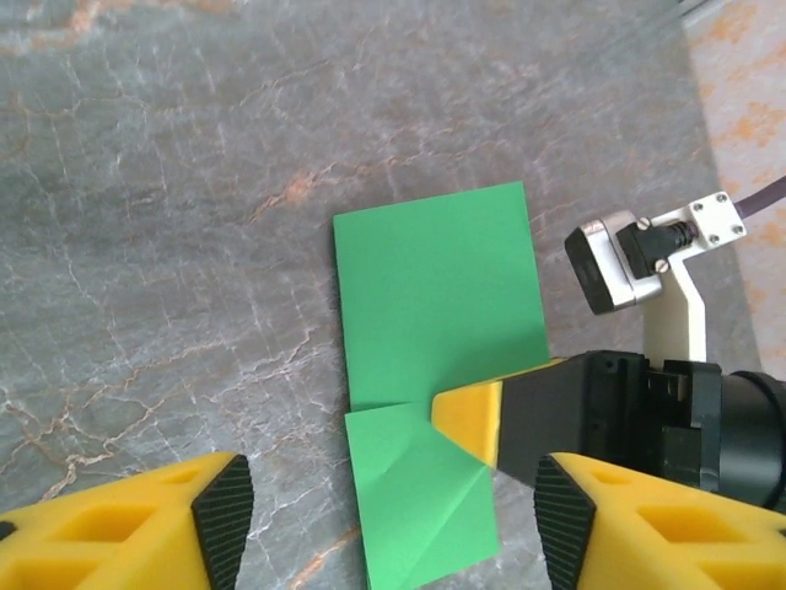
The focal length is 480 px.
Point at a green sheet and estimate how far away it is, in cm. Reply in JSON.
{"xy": [443, 310], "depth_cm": 24.4}
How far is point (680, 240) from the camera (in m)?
0.194
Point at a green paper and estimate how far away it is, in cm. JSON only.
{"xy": [424, 492], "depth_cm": 23.3}
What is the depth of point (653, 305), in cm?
20.3
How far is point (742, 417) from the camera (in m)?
0.181
